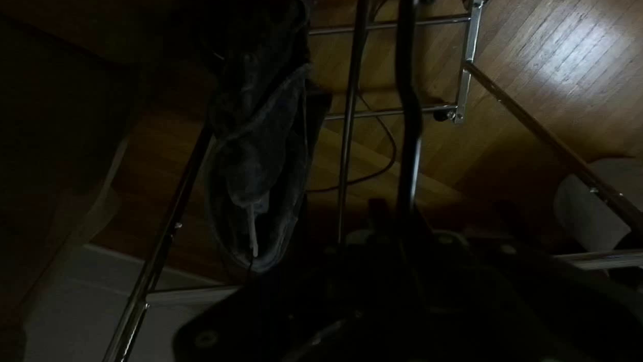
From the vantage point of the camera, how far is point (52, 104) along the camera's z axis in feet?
2.368

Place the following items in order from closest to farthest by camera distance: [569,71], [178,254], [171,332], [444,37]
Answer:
[444,37] → [569,71] → [171,332] → [178,254]

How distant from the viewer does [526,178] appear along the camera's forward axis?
4.776 ft

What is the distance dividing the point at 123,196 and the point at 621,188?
1737mm

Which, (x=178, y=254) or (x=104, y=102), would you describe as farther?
(x=178, y=254)

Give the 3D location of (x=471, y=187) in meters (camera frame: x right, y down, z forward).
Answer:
(0.582, 0.025, 1.462)

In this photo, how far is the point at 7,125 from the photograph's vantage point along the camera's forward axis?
73.5cm

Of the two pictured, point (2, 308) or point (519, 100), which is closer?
point (2, 308)

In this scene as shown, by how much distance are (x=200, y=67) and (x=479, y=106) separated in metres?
0.912

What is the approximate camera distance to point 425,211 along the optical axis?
1517 mm

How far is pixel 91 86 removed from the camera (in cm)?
71.7

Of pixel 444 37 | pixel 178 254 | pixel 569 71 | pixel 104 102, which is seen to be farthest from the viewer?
pixel 178 254

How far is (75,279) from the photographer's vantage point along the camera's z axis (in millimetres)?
1357

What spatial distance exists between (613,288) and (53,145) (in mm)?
920

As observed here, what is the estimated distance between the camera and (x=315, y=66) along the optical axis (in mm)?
1168

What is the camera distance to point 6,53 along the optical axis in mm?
663

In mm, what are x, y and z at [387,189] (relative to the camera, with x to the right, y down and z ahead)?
(251, 32, 1438)

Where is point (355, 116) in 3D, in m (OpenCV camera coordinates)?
(0.111, -0.210, 1.238)

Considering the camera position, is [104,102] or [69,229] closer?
[104,102]

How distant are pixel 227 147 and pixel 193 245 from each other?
3.777 ft

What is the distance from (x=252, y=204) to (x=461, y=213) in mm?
1211

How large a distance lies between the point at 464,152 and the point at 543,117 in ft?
0.939

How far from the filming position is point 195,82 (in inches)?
45.27
